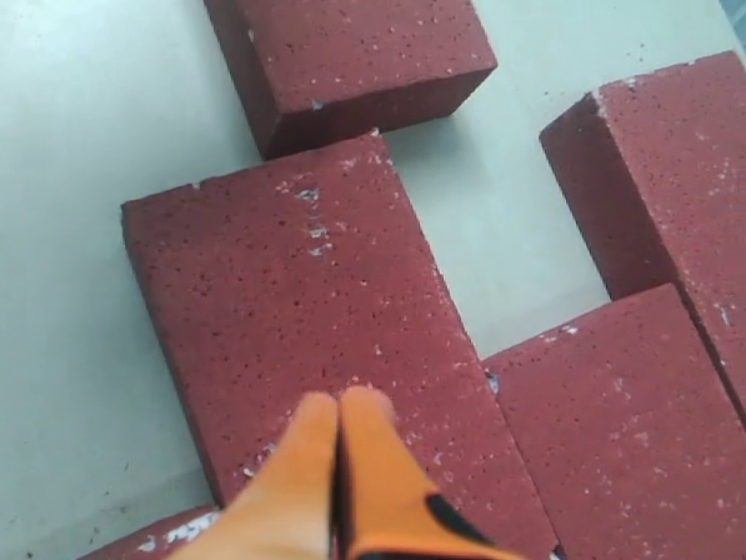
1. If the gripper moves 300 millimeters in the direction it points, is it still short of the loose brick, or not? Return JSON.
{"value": false}
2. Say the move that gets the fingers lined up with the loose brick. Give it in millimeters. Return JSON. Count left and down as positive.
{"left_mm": -4, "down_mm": -66}
